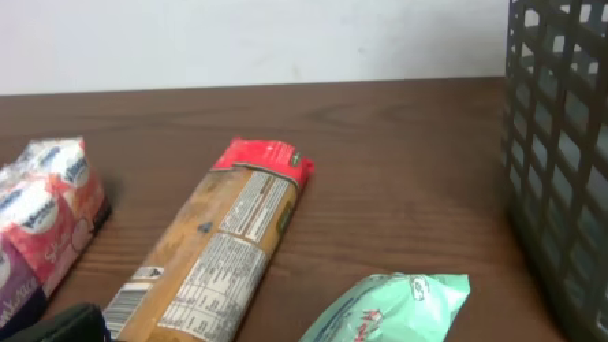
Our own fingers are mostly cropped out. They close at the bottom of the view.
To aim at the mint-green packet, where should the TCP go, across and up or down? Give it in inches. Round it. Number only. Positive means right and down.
+1, +4
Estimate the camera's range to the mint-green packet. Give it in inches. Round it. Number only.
9
